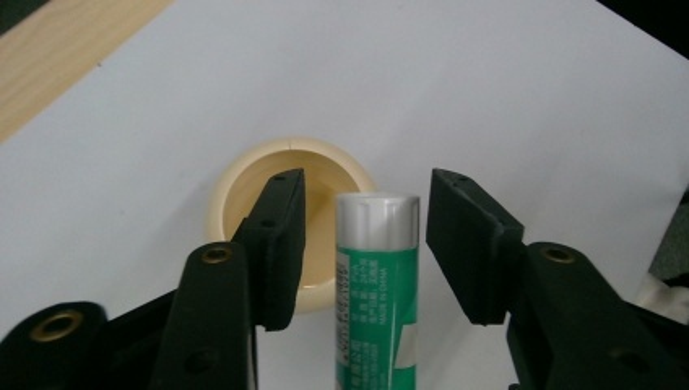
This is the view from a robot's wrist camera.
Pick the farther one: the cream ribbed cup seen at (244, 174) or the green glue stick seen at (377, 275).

The cream ribbed cup

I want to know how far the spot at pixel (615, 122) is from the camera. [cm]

35.5 cm

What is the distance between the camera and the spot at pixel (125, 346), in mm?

66 mm

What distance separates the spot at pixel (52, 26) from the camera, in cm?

32.7 cm

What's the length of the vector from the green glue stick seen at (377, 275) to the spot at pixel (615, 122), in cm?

38.7 cm

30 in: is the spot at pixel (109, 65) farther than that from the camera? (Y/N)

N

